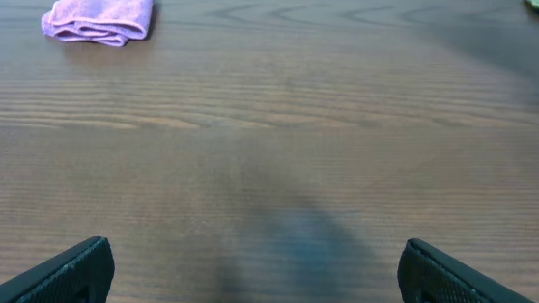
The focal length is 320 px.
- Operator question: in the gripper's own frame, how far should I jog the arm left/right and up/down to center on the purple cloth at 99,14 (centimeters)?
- Left: 19.9 centimeters; up: 4.6 centimeters
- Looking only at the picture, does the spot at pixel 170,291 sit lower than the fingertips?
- Yes
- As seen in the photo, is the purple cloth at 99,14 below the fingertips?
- No
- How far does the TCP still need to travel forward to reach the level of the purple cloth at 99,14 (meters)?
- 0.363 meters
